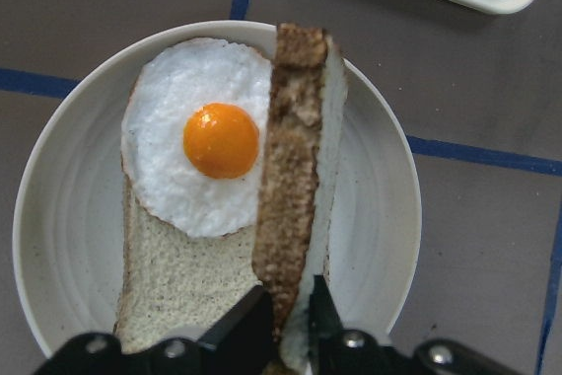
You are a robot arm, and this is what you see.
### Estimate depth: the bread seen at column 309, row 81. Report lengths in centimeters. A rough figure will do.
13 cm

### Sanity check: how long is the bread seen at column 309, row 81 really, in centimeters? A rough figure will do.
9 cm

